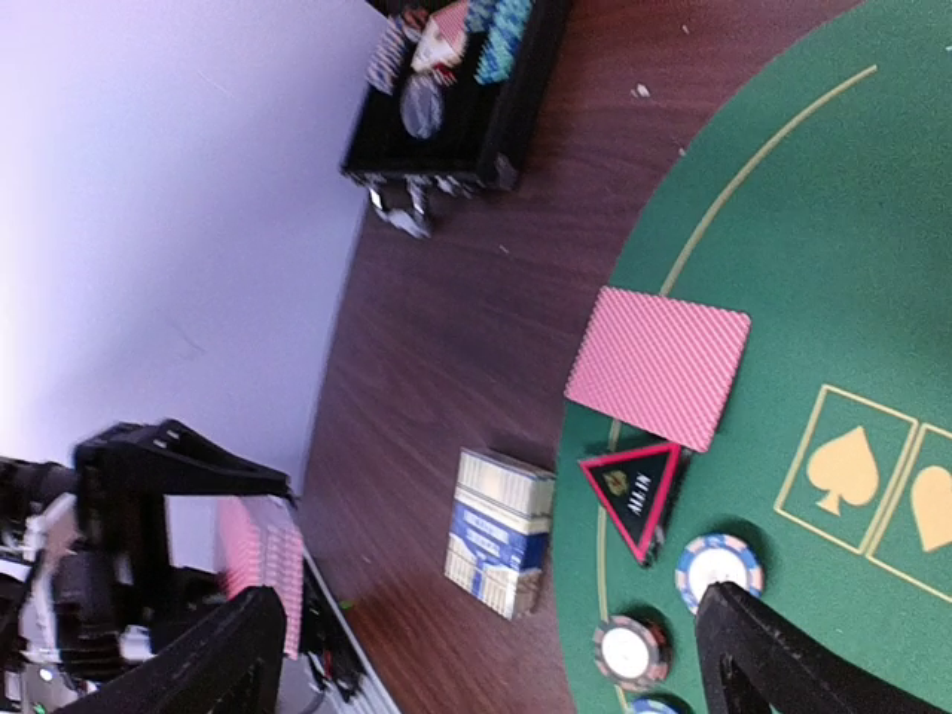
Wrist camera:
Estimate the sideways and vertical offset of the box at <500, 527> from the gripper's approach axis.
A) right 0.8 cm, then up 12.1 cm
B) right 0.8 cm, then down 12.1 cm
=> B
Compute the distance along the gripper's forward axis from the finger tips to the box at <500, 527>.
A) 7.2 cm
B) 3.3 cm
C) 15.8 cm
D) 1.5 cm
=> C
